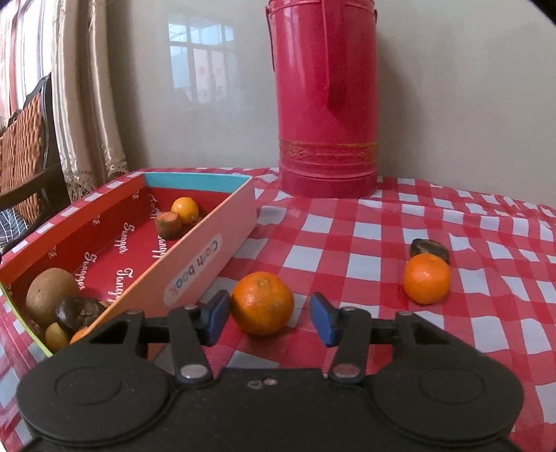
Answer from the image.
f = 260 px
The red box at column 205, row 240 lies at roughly 19.0 centimeters from the camera.
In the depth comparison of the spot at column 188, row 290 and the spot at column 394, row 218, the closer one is the spot at column 188, row 290.
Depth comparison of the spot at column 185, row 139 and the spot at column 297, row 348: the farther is the spot at column 185, row 139.
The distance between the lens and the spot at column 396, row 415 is 3.9 centimeters.
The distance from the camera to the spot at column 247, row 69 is 42.0 centimeters.
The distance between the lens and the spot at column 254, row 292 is 15.5 centimeters.
